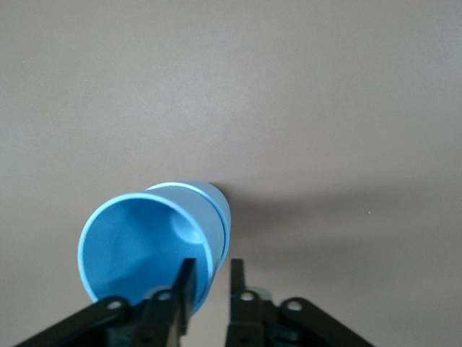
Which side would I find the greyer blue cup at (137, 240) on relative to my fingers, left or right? left
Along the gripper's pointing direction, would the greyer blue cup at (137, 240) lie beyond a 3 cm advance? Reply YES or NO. YES
